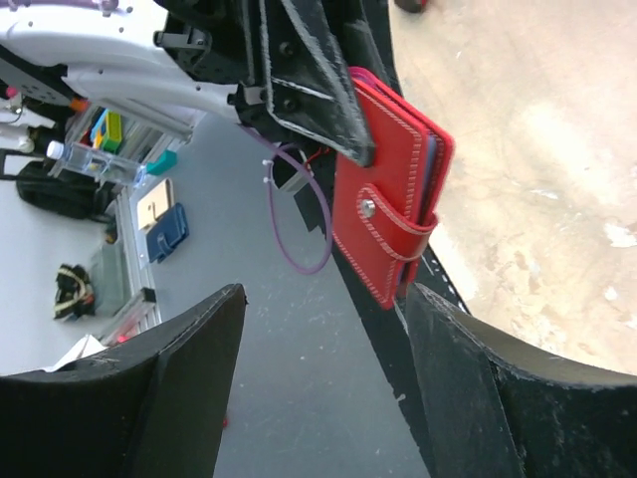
- Which one is closer to the lens, the card holder near column 383, row 234 or the point at column 0, row 138, in this image?
= card holder near column 383, row 234
- what is distance of the point at column 476, row 329 to the camera
Measure in centimeters. Leave out the unit.
= 10
- Can you tell how far the point at column 457, row 316 is from the camera (centimeters)? Leave out the unit.
= 11
- If you measured from the camera, how much farther would the point at column 613, row 24 be than the point at column 318, row 109 (centimeters)? Leave out the unit.
= 14
